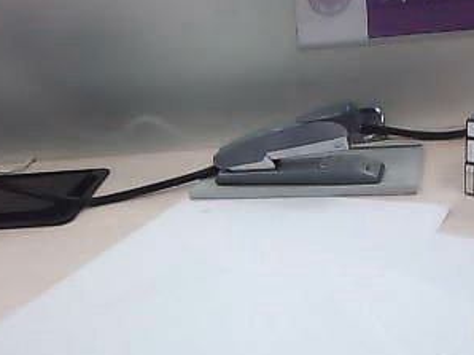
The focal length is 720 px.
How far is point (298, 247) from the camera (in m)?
0.48
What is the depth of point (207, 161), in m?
0.65
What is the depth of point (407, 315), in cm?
40.0
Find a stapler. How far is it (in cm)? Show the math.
Location: (306, 152)
Opposite edges: (299, 117), (299, 183)
Apparent size = 183 - 117 = 66 px
Actual size ≈ 5.4 cm
Depth = focal length × actual size / apparent size = 720 × 5.4 / 66 = 58.9 cm
